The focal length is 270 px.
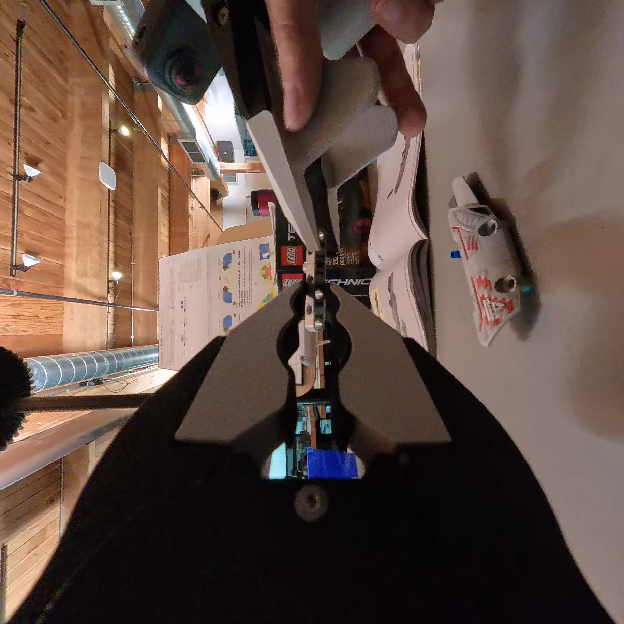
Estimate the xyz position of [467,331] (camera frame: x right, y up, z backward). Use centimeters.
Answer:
(10.0, -1.3, -17.6)

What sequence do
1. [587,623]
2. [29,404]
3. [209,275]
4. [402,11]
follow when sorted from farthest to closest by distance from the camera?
[29,404], [209,275], [402,11], [587,623]

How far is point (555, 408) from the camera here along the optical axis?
0.115m

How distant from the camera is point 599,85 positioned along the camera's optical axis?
0.096 meters

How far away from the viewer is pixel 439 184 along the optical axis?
8.17 inches

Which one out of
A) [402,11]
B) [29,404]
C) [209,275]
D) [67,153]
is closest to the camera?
[402,11]

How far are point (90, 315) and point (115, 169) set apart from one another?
2299 millimetres

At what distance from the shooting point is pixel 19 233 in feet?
8.554

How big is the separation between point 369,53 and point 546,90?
9.2cm

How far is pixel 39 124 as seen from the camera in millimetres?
2840

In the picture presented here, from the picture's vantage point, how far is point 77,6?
3254 mm

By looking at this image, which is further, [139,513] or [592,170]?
[592,170]

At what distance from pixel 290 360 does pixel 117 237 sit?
461.8cm

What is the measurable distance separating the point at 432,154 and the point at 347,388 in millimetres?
220

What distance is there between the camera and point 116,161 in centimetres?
402.4

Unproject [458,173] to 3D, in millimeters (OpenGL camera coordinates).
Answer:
(97, 91, -182)

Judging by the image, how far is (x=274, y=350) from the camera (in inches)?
3.55

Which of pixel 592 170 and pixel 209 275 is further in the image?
pixel 209 275

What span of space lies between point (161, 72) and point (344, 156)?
133 mm

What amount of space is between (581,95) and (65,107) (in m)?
4.778

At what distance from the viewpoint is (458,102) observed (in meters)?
0.180

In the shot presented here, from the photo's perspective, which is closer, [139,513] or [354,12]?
[139,513]

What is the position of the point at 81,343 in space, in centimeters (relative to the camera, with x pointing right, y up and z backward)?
(-254.0, -35.6, -305.2)
